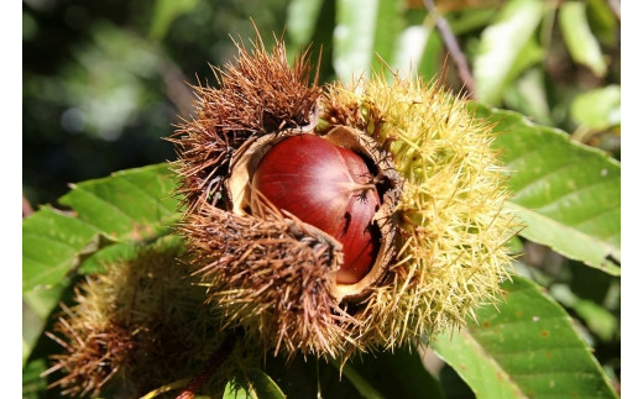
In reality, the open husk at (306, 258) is 0.07 m wide.
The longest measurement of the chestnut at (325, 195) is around 0.03 m.
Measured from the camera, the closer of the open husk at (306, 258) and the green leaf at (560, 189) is the open husk.
